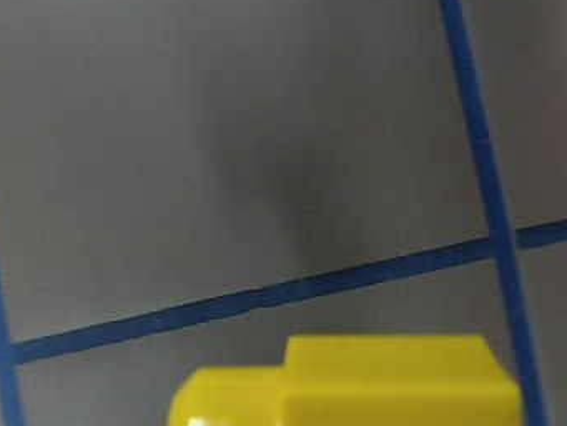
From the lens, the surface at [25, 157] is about thirty-six centimetres away.
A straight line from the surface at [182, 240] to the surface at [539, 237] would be seventeen centimetres long.
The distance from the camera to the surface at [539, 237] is thirty-seven centimetres.
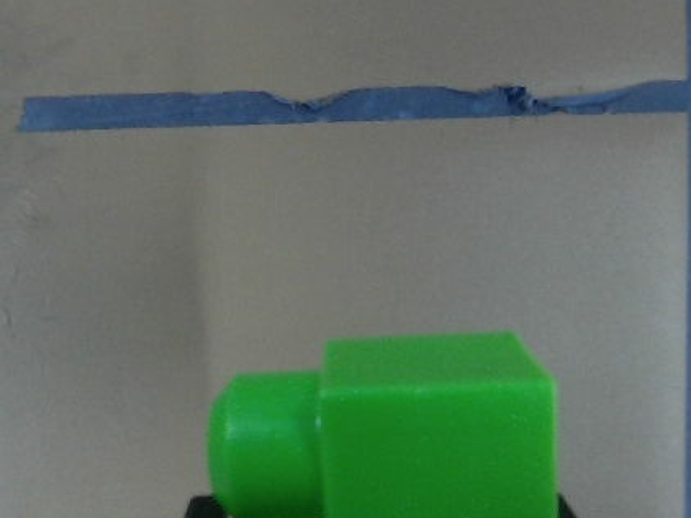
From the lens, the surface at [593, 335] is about twenty-five centimetres away.
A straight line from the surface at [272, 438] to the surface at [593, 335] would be fifteen centimetres long.
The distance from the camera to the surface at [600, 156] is twenty-five centimetres.
